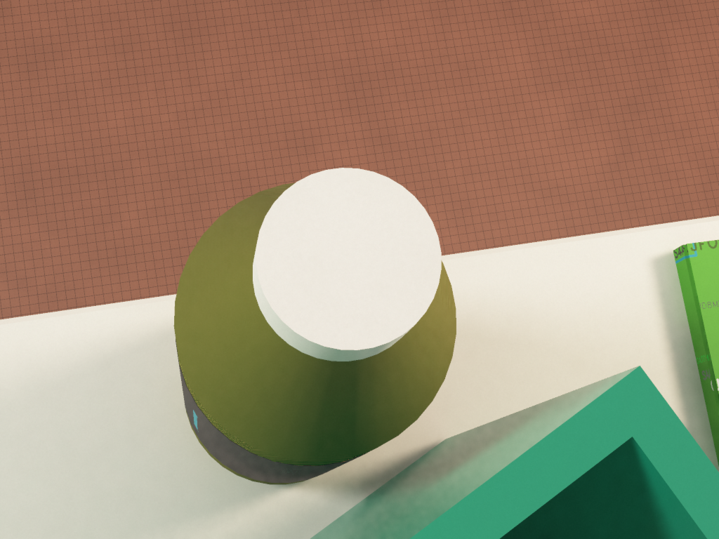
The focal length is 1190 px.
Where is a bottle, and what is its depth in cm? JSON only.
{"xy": [324, 314], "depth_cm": 18.8}
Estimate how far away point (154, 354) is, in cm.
36.4
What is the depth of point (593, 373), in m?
0.381
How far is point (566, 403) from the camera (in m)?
0.229
